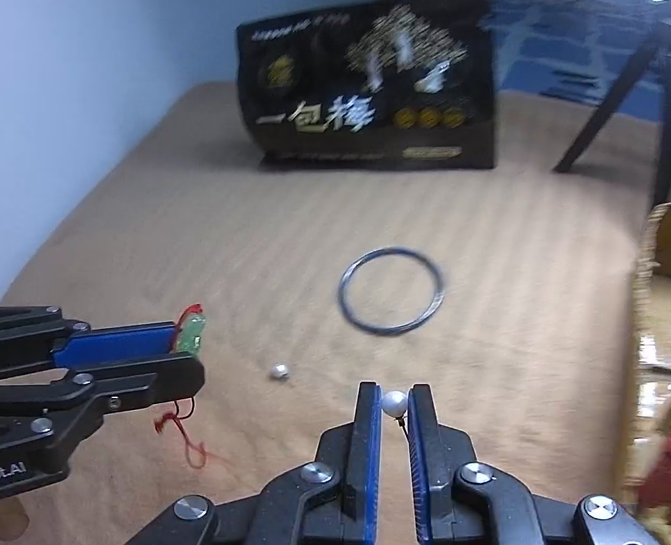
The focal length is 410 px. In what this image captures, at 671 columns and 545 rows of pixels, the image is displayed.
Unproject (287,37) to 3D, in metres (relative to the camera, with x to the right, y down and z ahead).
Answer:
(-0.049, -0.212, 0.323)

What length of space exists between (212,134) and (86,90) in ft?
0.724

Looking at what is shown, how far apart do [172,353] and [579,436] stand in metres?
0.204

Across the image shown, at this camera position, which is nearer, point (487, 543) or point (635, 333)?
point (487, 543)

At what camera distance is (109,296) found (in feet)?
1.147

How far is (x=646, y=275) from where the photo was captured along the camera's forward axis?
160 millimetres

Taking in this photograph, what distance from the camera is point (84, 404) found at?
0.355 ft

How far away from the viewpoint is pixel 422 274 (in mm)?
278

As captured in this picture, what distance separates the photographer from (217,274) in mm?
329

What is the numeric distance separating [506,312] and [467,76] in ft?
0.630

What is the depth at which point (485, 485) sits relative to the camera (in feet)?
0.233

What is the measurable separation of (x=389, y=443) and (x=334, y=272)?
134mm

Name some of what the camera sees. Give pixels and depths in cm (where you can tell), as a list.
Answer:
- thin metal bangle [392, 299]
- white pearl earring [394, 402]: 11.7 cm

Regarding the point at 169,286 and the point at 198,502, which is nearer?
the point at 198,502

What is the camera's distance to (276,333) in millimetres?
275

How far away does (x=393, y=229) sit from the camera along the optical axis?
313 millimetres

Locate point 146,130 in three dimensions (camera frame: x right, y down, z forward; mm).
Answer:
(-311, -229, 579)
